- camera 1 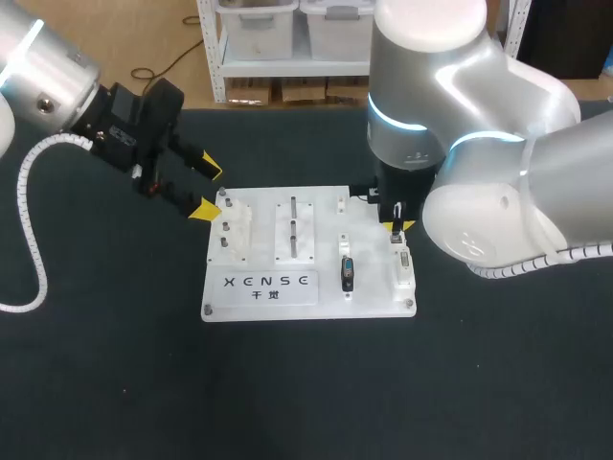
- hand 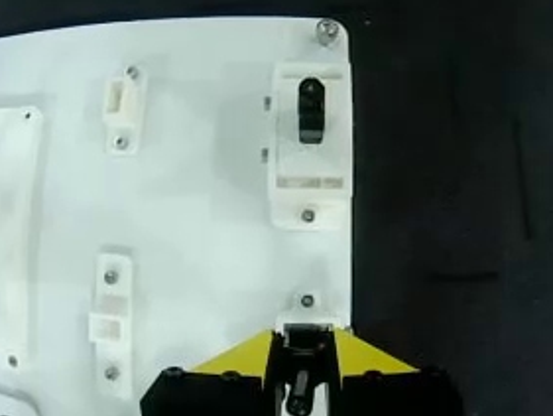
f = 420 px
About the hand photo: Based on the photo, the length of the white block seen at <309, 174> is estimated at 6.3 cm.
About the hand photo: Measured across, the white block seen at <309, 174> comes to 2.7 cm.
